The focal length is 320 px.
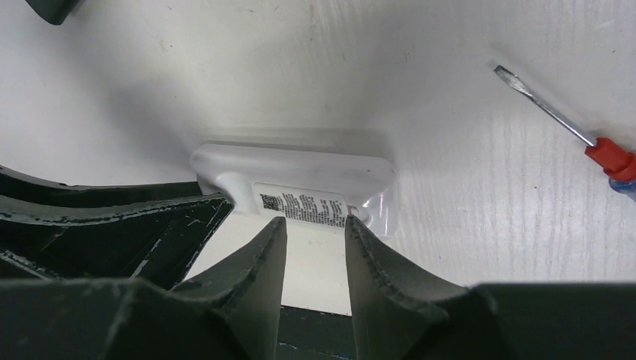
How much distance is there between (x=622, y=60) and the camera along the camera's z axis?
107 mm

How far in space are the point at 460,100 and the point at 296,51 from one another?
0.08 metres

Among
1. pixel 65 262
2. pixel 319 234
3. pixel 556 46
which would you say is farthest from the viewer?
pixel 319 234

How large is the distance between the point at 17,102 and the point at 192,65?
21.6cm

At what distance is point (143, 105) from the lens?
215mm

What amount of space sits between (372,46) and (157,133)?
0.17 meters

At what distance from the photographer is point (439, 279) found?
3.12 inches

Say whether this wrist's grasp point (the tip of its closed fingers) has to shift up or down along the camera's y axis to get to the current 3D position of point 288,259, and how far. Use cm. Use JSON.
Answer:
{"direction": "down", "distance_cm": 4.2}

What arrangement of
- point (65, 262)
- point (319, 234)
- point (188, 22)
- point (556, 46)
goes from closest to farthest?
point (556, 46) < point (65, 262) < point (188, 22) < point (319, 234)

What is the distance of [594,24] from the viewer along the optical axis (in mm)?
105

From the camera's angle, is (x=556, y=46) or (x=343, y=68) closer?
(x=556, y=46)

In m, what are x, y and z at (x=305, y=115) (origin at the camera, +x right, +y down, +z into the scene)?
(-0.007, -0.035, 0.169)

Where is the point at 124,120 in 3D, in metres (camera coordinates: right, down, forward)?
(-0.141, -0.045, 0.233)

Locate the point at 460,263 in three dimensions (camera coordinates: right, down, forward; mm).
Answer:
(81, 46, 184)

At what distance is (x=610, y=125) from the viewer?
11.8cm

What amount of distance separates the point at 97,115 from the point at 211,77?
12.5cm

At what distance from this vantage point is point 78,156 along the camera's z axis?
29.1 cm

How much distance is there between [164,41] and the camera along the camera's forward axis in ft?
0.58

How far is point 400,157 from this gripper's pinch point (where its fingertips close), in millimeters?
53

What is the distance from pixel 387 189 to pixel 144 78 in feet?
0.54

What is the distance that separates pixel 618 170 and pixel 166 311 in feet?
0.50

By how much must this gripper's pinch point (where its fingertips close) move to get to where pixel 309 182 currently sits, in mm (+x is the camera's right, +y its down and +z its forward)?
(-3, -18, 15)

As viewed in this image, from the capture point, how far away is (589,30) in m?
0.11

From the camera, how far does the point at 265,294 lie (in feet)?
0.28

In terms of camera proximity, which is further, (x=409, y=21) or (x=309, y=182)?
(x=309, y=182)

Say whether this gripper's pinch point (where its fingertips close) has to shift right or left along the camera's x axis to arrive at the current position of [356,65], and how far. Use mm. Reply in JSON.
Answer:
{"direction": "right", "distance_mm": 18}
